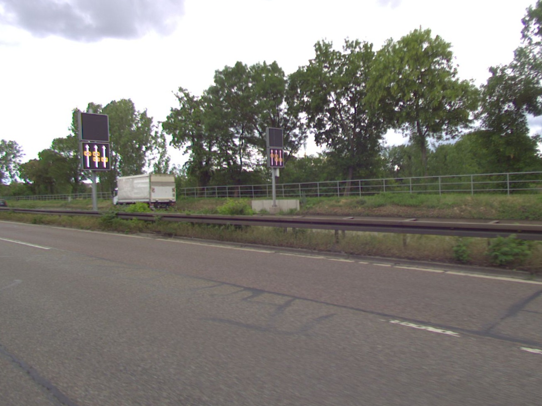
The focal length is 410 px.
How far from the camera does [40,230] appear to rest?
79.3 feet

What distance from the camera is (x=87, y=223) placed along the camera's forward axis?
21658mm

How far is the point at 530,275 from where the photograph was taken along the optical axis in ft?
23.2

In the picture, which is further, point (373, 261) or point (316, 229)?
point (316, 229)

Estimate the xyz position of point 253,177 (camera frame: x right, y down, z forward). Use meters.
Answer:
(-1.89, -2.87, 48.05)

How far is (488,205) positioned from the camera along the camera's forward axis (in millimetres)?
21412

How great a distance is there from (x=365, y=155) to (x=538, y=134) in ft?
44.5

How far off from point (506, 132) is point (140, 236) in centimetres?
2303

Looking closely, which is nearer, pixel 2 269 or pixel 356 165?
pixel 2 269

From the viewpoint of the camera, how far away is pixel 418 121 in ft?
96.9

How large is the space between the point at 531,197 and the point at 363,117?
21.5 meters

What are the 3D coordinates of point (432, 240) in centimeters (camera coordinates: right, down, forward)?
(386, 88, 959)

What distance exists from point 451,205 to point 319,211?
9.50 meters

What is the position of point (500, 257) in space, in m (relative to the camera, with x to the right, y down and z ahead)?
(4.38, 1.01, 7.56)

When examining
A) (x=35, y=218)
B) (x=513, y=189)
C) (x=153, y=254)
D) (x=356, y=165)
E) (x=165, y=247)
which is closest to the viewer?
(x=153, y=254)

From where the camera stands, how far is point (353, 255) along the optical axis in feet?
32.4

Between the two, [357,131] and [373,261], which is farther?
[357,131]

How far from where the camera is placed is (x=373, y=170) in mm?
38896

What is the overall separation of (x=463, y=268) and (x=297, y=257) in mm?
4123

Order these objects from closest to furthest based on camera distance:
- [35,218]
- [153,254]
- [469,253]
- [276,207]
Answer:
[469,253]
[153,254]
[35,218]
[276,207]

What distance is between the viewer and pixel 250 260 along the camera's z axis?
33.9ft

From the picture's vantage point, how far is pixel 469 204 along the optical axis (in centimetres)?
2248

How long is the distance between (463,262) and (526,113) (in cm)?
2342
